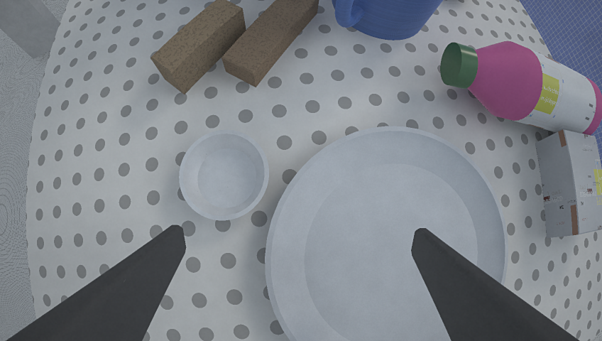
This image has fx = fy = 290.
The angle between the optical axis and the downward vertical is 14°.
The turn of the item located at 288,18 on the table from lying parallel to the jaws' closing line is 60°.
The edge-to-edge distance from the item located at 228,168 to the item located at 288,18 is 3.7 cm.
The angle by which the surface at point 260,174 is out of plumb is 28°.
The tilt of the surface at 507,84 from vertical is 36°.
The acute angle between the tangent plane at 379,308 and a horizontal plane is 0°.
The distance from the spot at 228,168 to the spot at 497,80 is 18.0 cm.
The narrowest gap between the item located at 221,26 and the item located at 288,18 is 0.8 cm.
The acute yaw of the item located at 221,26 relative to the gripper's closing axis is 54°.
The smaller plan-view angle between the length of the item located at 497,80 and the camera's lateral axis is 5°.
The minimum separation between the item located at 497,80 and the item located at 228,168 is 12.7 cm.
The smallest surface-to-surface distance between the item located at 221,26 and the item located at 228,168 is 4.1 cm.
